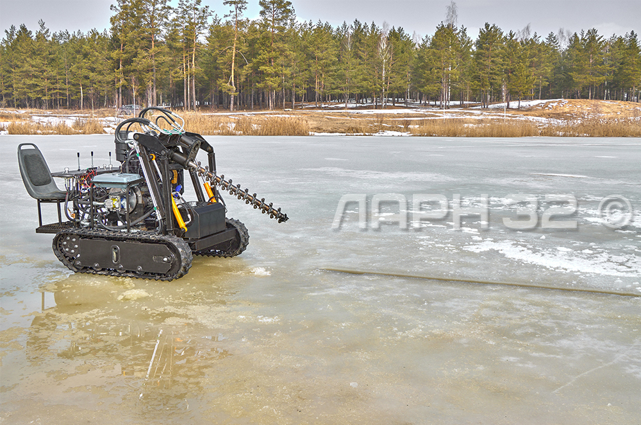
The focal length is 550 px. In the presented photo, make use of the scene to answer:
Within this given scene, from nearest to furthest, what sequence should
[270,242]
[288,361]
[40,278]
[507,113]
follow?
[288,361], [40,278], [270,242], [507,113]

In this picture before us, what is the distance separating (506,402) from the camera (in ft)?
8.77

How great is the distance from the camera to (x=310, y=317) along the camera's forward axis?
151 inches

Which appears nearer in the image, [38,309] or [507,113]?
[38,309]

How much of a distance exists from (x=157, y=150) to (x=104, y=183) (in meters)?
0.66

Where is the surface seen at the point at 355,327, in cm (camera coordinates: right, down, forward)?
(23, 76, 367)

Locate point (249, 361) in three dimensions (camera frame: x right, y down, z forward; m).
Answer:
(-0.40, 0.84, 3.11)

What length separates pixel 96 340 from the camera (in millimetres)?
3424

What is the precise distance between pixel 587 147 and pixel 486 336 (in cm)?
1965

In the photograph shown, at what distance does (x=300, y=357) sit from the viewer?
316 centimetres

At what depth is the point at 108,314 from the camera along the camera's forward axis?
154 inches

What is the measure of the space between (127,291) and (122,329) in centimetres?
91

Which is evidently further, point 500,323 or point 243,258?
point 243,258

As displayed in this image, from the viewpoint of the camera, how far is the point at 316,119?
41094 millimetres

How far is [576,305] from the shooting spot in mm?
4082

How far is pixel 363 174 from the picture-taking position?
12383 mm

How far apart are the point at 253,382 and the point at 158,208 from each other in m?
2.43

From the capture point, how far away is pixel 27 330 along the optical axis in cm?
359

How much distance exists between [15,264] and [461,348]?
4171 mm

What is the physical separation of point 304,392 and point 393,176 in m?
9.58

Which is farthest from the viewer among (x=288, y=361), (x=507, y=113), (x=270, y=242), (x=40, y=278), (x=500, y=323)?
(x=507, y=113)

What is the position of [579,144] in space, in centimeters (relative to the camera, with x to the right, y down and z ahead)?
(1087, -287, 2312)

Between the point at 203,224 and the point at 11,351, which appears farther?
the point at 203,224
